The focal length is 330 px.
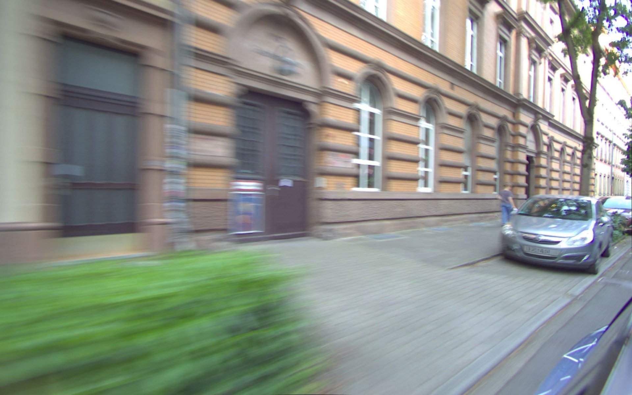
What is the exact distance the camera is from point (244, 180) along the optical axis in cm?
724

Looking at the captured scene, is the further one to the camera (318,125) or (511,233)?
(318,125)

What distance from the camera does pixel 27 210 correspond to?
4.54 m

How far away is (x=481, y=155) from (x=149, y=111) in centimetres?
1319

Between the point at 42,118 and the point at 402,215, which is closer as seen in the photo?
the point at 42,118

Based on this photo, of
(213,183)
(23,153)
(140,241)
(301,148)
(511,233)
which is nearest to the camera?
(23,153)

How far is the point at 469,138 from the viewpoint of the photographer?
43.1 ft

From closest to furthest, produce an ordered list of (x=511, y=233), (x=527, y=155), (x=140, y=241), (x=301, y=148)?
(x=140, y=241) → (x=511, y=233) → (x=301, y=148) → (x=527, y=155)

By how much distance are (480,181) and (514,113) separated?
504 centimetres

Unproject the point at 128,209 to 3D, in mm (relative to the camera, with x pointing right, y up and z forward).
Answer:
(-3102, -256, 5520)

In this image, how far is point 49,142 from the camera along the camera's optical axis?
4813 mm

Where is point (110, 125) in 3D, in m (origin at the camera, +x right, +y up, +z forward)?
(-3.30, 1.07, 5.35)

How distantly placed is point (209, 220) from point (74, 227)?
6.75ft

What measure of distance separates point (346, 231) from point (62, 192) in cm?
599

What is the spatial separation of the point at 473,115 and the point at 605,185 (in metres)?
30.5

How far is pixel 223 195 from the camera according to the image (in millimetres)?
6316

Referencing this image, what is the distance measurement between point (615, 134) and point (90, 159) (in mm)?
48662

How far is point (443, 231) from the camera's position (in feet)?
33.0

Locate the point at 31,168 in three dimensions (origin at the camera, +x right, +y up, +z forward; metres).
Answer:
(-3.88, 0.33, 4.53)

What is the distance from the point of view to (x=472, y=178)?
43.2ft

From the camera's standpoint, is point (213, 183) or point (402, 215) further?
point (402, 215)

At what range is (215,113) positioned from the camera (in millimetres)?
6275

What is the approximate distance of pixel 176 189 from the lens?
18.8ft
